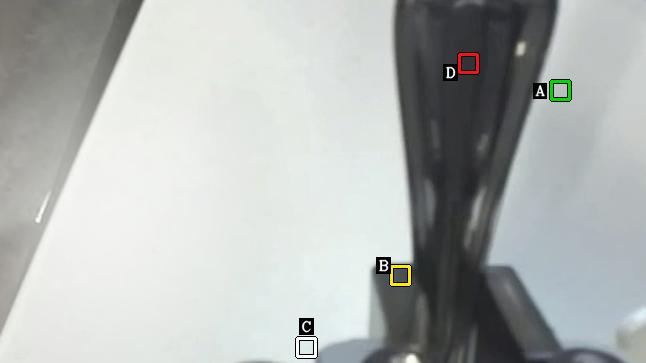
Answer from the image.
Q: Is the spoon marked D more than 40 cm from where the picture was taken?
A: No
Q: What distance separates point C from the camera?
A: Approximately 23.6 cm
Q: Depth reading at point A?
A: Approximately 24.2 cm
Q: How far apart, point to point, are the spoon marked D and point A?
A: Approximately 10.3 cm
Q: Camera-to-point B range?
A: Approximately 16.1 cm
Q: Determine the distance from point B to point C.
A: Approximately 8.2 cm
